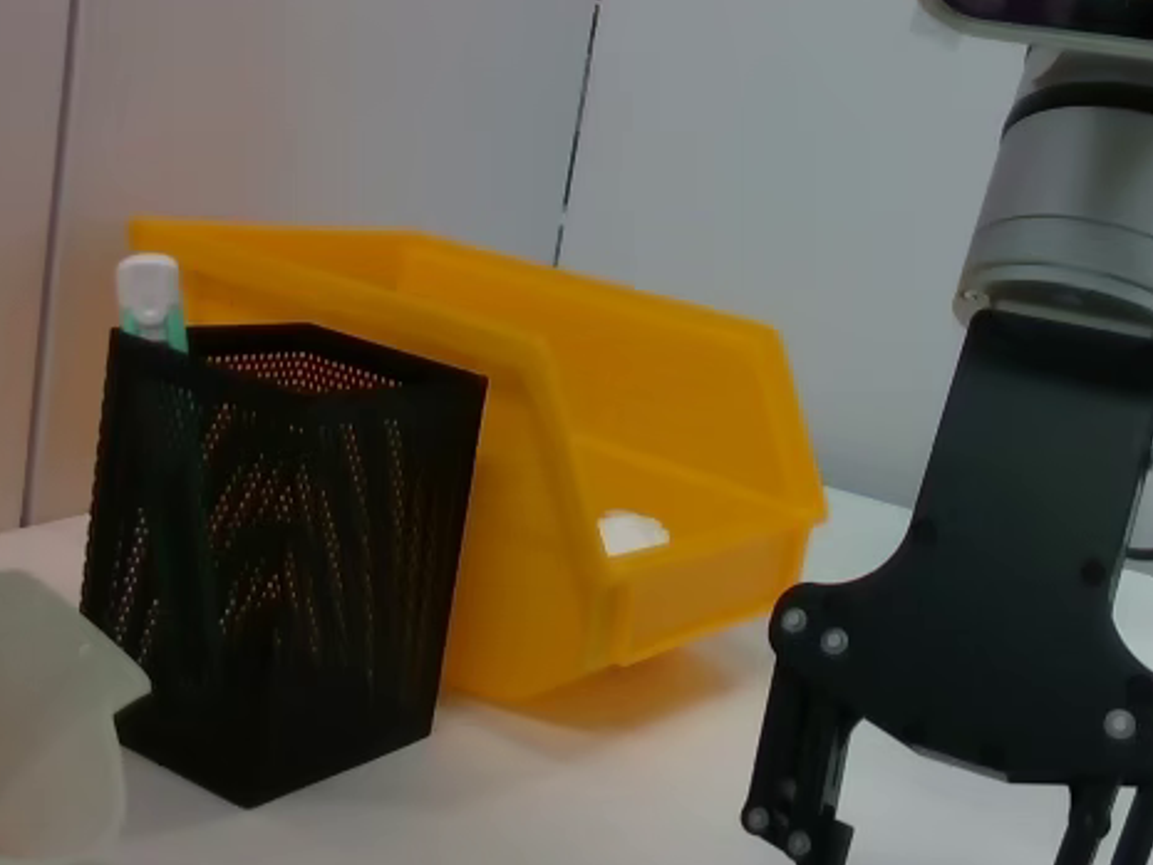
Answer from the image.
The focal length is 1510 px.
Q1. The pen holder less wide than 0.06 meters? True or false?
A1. False

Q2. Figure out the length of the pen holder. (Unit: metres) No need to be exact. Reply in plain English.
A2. Looks like 0.14 meters.

